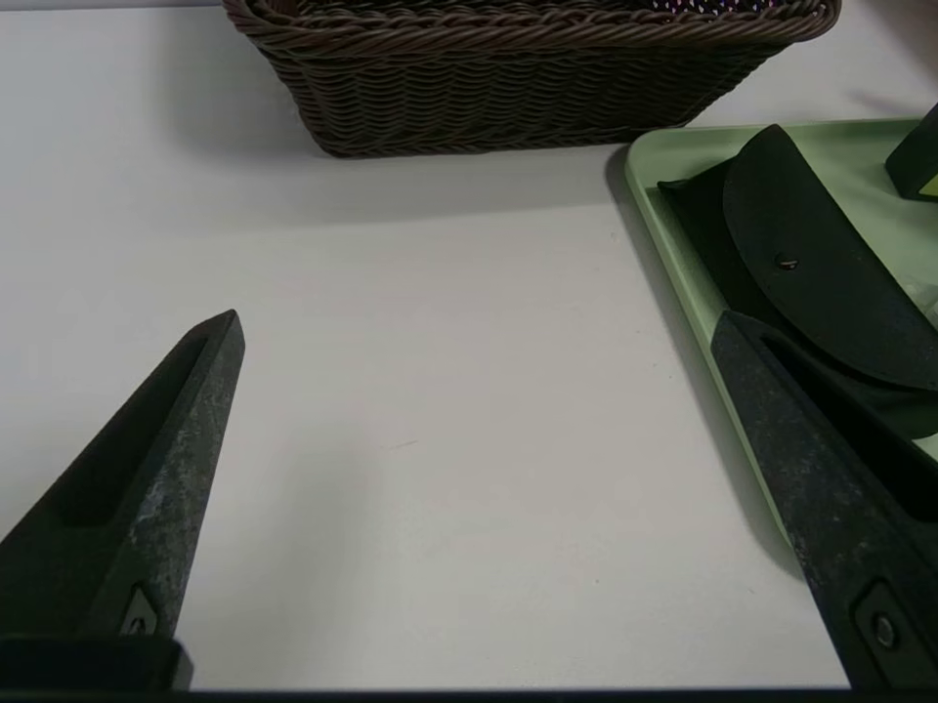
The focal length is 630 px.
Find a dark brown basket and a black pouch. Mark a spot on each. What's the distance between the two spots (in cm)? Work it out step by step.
Dark brown basket: pixel (420, 76), depth: about 29.7 cm
Black pouch: pixel (798, 271), depth: about 29.3 cm
Offset across the image: about 20.0 cm
Depth offset = 29.7 - 29.3 = 0.4 cm
Distance = sqrt(offset across the image^2 + depth offset^2) = sqrt(20.0^2 + 0.4^2) = 20.0 cm
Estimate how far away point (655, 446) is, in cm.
28.0
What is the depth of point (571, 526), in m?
0.258
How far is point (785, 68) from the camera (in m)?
0.436
